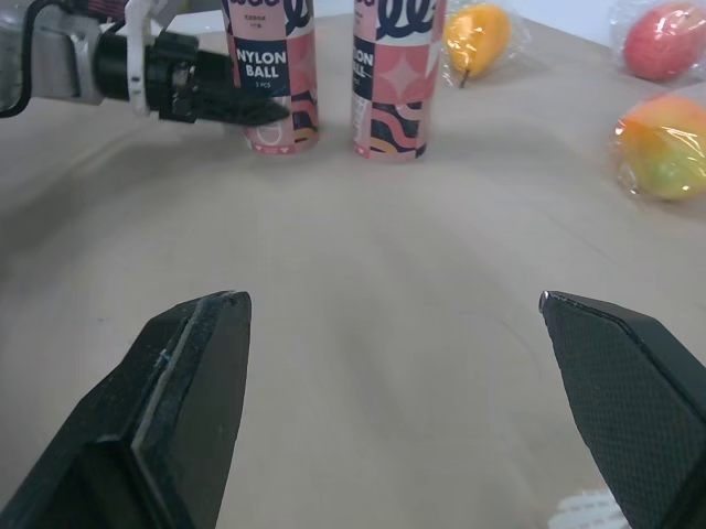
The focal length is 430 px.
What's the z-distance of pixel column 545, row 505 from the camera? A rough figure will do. The depth is 17 cm.
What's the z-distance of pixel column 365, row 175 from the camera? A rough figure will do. The depth is 35 cm.
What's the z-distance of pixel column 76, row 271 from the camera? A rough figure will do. The depth is 26 cm.
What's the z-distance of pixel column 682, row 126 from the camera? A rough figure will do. The depth is 30 cm.
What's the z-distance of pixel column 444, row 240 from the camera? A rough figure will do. The depth is 29 cm.
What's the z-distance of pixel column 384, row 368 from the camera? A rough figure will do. The depth is 21 cm.
